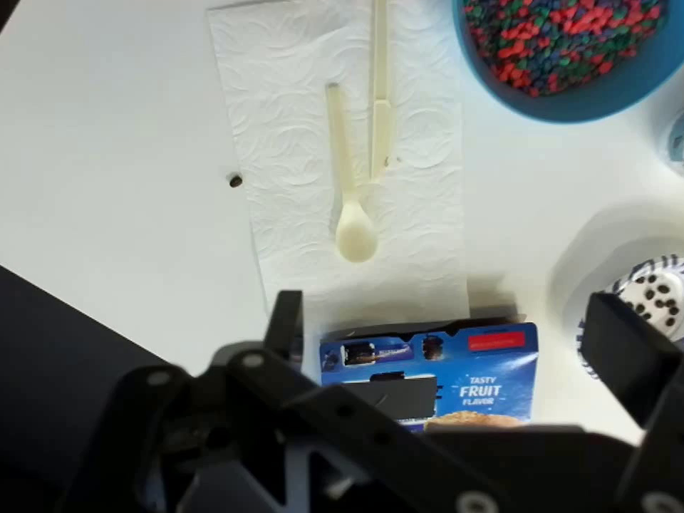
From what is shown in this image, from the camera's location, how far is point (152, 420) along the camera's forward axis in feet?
0.312

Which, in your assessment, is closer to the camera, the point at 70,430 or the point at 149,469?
the point at 149,469

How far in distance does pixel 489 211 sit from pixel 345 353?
17.7 cm

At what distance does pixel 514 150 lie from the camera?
0.433 meters

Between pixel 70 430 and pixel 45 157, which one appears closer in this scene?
pixel 45 157

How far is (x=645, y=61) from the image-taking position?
0.363 meters

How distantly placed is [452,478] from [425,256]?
0.399 m

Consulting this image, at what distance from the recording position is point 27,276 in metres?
0.445

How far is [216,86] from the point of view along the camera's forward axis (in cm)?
39.3

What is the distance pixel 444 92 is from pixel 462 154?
0.053 metres

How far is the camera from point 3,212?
419mm

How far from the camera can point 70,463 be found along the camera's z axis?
33.08 inches

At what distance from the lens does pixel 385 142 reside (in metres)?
0.419

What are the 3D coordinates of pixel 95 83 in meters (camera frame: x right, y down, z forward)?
(-0.180, -0.127, 0.384)

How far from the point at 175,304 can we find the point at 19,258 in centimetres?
13.1

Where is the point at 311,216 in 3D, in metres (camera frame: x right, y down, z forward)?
(-0.026, -0.034, 0.443)

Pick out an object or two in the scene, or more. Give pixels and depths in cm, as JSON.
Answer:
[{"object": "pale knife", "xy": [380, 106], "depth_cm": 40.5}]

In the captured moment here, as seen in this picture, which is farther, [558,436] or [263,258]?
[263,258]
